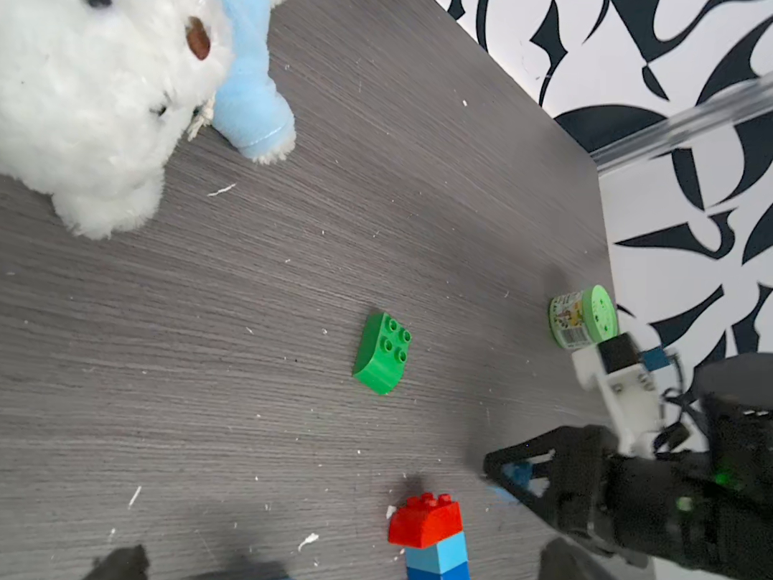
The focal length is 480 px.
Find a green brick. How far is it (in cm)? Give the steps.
Position in the image: (385, 344)
Edge pixels: (371, 388), (393, 318)
Size in the image = sqrt((393 - 371)^2 + (388 - 318)^2) = 73 px
Actual size: about 5.2 cm
Distance from the camera = focal length * actual size / size in the image = 480 * 5.2 / 73 = 34.2 cm
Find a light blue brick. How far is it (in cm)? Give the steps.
Position in the image: (433, 560)
Edge pixels: (408, 567), (465, 548)
Size in the image = sqrt((465 - 408)^2 + (567 - 548)^2) = 60 px
Actual size: about 4.2 cm
Distance from the camera = focal length * actual size / size in the image = 480 * 4.2 / 60 = 33.6 cm
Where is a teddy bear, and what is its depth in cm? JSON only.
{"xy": [74, 9], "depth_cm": 16.9}
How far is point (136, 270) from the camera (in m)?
0.262
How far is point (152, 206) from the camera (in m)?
0.259
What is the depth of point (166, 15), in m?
0.185
